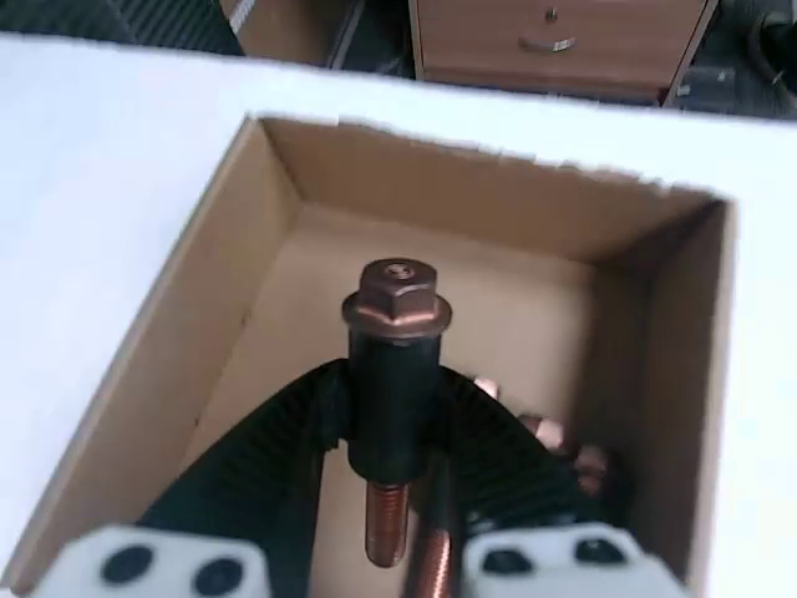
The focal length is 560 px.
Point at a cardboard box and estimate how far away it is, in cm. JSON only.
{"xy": [585, 280], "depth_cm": 21.7}
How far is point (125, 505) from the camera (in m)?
0.179
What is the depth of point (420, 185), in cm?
21.1
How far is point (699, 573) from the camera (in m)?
0.126
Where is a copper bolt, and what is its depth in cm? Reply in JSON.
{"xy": [386, 501], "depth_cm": 14.2}
